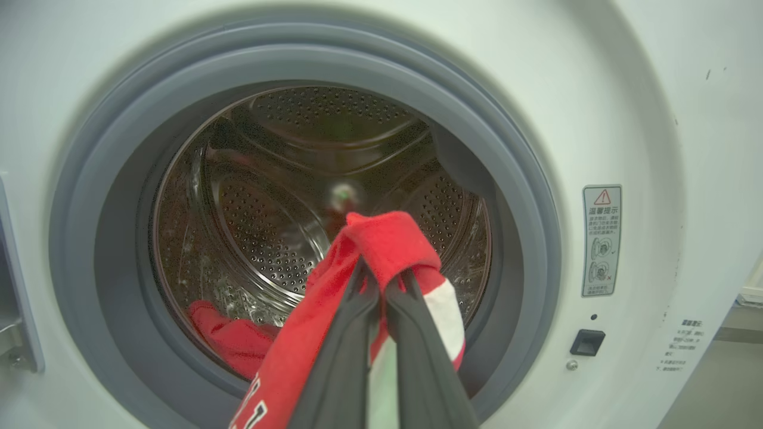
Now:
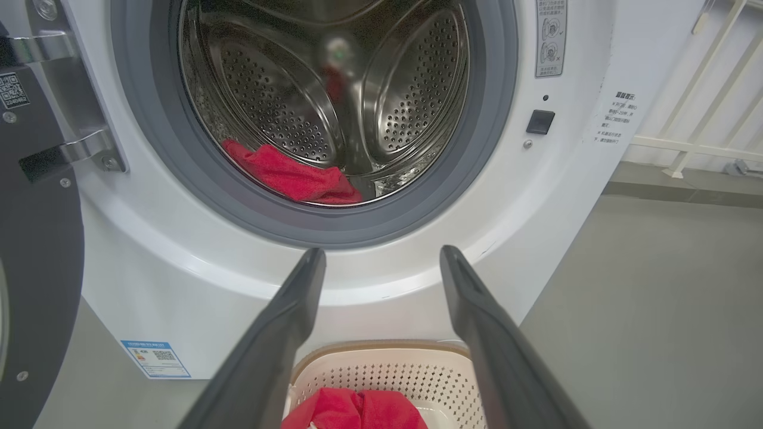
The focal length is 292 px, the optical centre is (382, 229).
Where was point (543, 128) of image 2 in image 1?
[590, 349]
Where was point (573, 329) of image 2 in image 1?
out of view
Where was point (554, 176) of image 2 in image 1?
[603, 406]
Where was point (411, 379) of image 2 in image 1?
out of view
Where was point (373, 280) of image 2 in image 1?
out of view
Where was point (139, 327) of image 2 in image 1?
out of view
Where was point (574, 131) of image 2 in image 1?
[629, 358]
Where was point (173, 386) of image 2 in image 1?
out of view
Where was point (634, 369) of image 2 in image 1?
out of view
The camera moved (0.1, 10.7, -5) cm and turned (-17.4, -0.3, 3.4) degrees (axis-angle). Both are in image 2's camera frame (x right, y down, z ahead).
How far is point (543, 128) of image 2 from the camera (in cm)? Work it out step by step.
Match in image 1: (590, 349)
Lens distortion: small
With the camera's turn undone = (590, 349) rotated by (17.4, 0.3, -3.4) degrees = (582, 243)
Disparity in y = 243 - 128 = 115 px
Pixels from centre = 243 - 229 = 14 px
Depth = (focal length * move down - pixels from centre * move ahead) / disparity = (292 * 10.7 - 14 * (-5)) / 115 = (3124.4 - (-70)) / 115 = 3194.4 / 115 = 27.8 cm
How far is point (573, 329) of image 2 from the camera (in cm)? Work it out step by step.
Match in image 1: out of view, so can't triangulate
Estimated depth ≈ 70.9 cm
